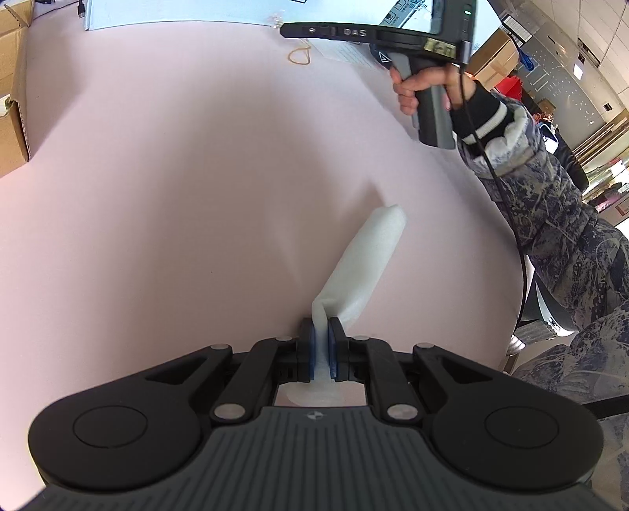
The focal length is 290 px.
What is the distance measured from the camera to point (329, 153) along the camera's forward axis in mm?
246

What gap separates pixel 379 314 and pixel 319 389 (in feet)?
0.25

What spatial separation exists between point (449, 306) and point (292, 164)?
0.582ft

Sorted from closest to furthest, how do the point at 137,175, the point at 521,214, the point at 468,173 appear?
the point at 137,175 → the point at 521,214 → the point at 468,173

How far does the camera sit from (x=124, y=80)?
7.04 inches

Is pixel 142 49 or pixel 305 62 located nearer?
pixel 142 49

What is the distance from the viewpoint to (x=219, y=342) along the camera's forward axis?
0.14m

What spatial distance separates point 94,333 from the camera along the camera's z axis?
0.11 m

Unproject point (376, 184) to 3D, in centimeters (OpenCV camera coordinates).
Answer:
(5.4, -6.4, 25.6)

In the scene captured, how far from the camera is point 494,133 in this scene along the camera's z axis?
10.10 inches

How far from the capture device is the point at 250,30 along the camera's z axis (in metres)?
0.30

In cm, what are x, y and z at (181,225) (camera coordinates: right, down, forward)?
(-7.7, -1.8, 15.6)

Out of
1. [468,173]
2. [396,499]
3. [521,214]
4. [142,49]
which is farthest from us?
[468,173]

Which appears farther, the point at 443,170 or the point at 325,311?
the point at 443,170

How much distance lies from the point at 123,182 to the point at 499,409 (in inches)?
8.00

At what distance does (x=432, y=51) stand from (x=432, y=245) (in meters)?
0.18

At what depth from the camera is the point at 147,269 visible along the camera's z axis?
13.6cm

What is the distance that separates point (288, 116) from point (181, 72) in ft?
0.37

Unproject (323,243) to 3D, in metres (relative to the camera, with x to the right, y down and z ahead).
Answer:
(0.006, -0.009, 0.199)

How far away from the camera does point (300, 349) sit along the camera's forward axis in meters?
0.11

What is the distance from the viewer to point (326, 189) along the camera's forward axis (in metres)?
0.22

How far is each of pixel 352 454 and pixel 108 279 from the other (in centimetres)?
13.9

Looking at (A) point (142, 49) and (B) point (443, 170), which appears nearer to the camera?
(A) point (142, 49)
